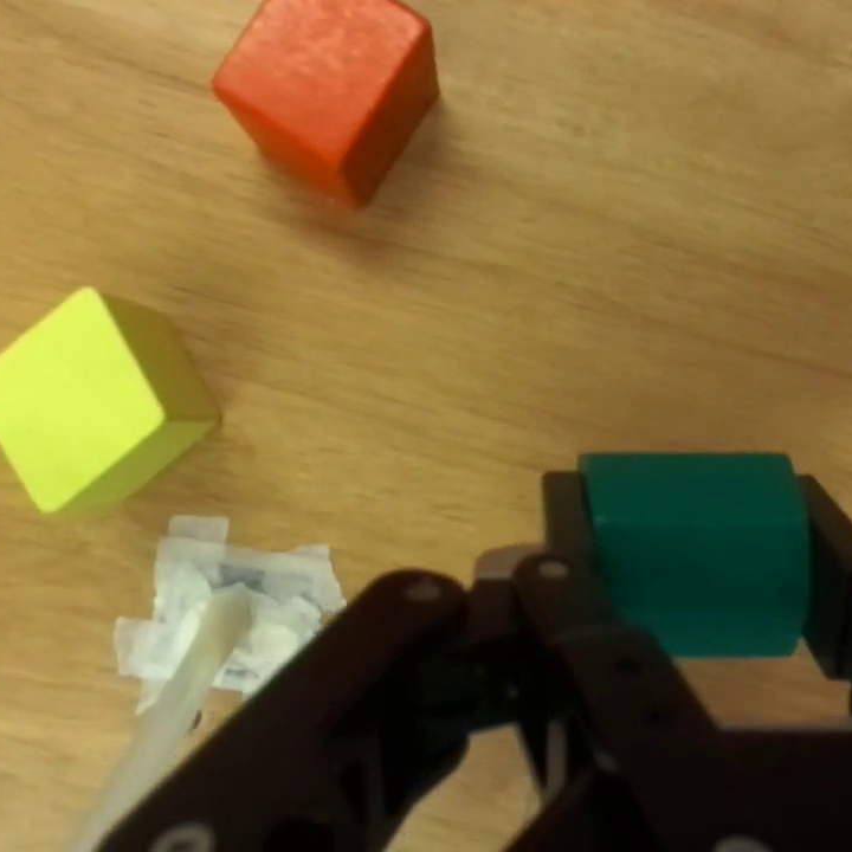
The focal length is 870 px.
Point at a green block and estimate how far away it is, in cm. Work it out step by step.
Position in the image: (696, 555)
Opposite edges: (695, 453), (695, 658)
Size in pixels = 658 - 453 = 205 px
Real size ≈ 3.7 cm
Depth = focal length × real size / size in pixels = 870 × 3.7 / 205 = 15.7 cm
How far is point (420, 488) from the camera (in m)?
0.192
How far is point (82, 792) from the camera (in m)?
0.190
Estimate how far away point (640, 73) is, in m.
0.193
